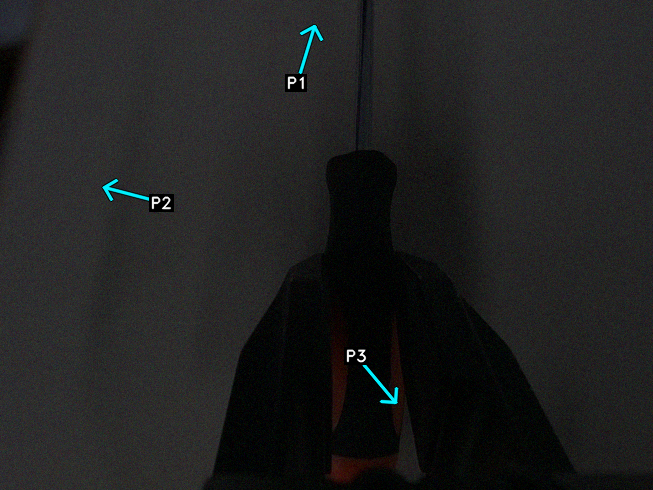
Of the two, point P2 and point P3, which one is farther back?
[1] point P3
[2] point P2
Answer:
2
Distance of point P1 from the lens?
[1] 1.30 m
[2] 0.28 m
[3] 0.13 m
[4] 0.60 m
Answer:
3
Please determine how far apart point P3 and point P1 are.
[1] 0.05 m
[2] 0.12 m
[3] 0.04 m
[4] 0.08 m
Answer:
2
